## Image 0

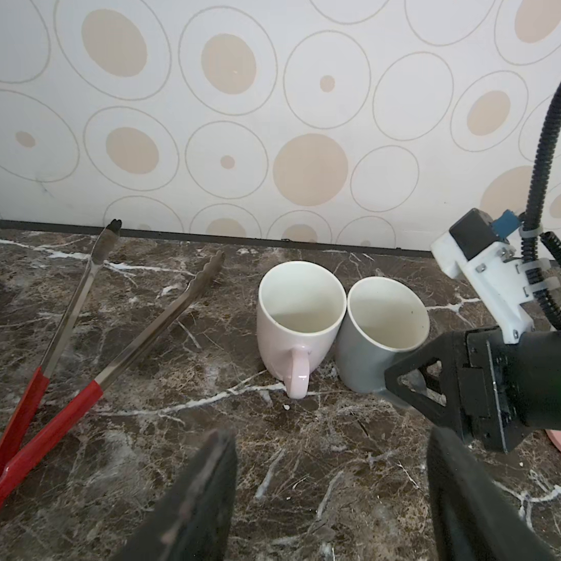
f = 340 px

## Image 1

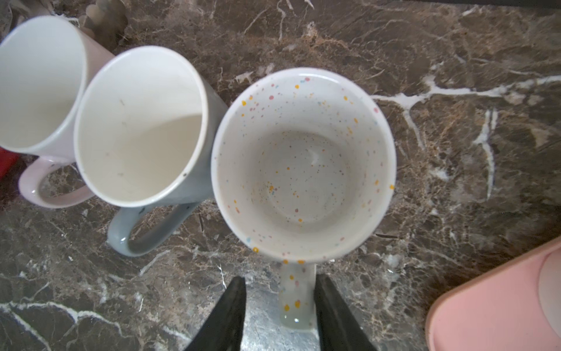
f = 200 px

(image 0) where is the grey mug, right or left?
Right.
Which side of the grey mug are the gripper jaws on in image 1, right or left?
Right.
